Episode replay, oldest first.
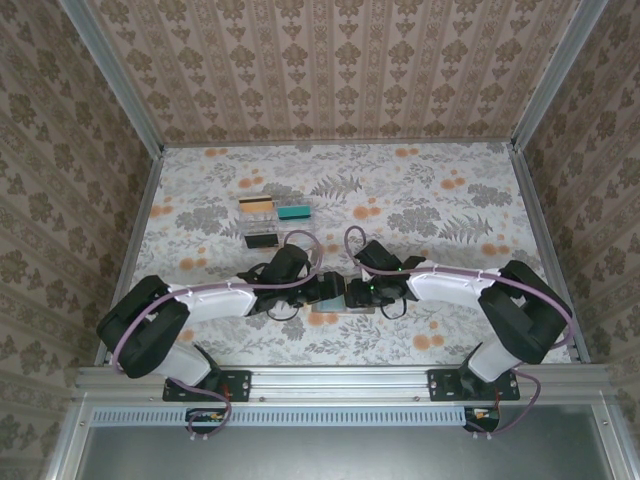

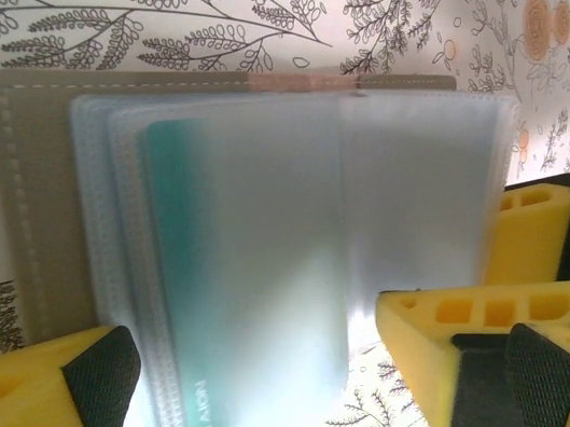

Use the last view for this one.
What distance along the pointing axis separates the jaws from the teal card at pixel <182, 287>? ~14 mm.
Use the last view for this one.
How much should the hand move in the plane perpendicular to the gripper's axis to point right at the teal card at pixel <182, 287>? Left 35 mm, up 4 mm.
